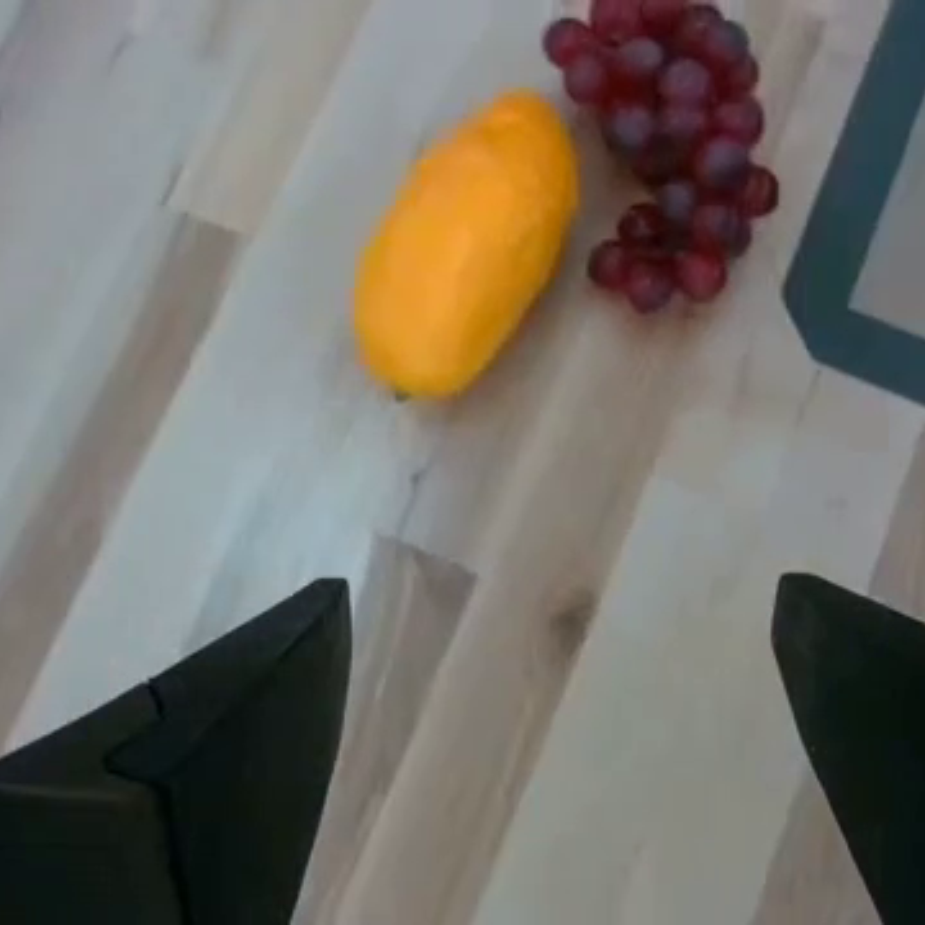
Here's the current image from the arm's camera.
**Under 36 cm from my fingertips to the yellow fruit at (463, 247)?**
yep

**need to line up on the produce at (659, 62), how much each way**
Correction is 5.0 cm to the right and 9.1 cm up.

**Moving forward 40 cm along where it's aimed, does the hand stay short of the produce at (659, 62)?**
nope

